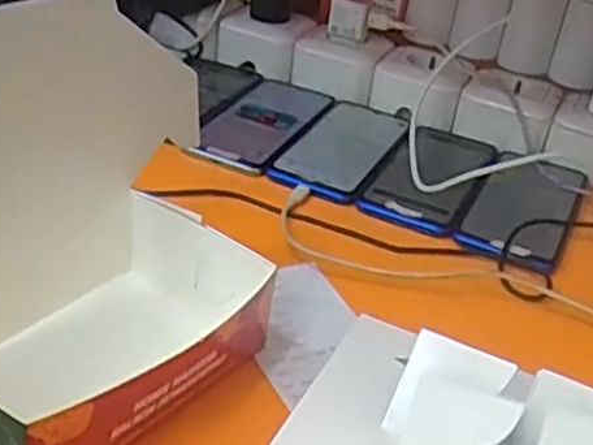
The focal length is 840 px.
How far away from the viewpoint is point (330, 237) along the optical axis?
1.981 ft

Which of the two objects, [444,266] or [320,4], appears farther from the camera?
[320,4]

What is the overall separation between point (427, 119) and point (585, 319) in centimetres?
27.1

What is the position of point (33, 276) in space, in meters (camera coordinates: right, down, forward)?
(-0.149, 0.031, 0.470)

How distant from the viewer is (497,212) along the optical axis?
63.9 cm

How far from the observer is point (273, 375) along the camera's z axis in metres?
0.47

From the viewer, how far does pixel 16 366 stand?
473 millimetres

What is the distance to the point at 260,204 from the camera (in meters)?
0.62

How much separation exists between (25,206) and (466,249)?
0.31 m

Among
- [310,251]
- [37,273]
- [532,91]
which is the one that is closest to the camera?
[37,273]

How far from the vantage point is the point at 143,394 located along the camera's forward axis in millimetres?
383

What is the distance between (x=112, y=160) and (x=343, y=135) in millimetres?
331

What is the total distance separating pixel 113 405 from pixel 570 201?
44.2 centimetres

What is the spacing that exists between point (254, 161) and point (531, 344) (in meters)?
0.27

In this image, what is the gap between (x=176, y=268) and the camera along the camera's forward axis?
510 mm

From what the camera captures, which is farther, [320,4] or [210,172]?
[320,4]

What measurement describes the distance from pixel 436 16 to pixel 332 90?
0.14 metres

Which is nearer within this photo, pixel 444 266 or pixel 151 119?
pixel 151 119

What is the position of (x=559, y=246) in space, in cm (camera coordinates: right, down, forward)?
(19.0, 1.7, 61.2)

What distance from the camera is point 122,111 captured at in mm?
479

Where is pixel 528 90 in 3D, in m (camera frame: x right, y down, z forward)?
(0.210, -0.120, 0.767)

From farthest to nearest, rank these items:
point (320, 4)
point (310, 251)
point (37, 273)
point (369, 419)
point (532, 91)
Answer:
1. point (320, 4)
2. point (532, 91)
3. point (310, 251)
4. point (37, 273)
5. point (369, 419)

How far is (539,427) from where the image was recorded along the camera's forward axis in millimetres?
392
